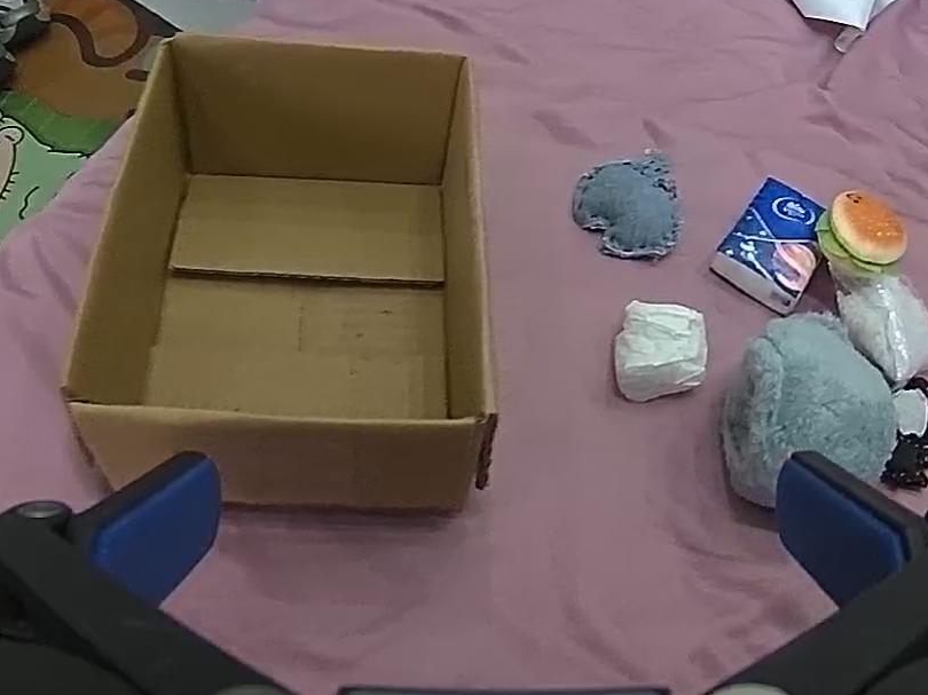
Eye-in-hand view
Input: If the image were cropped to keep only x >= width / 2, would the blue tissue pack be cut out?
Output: no
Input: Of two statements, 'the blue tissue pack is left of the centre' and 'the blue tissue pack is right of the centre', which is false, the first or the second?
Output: the first
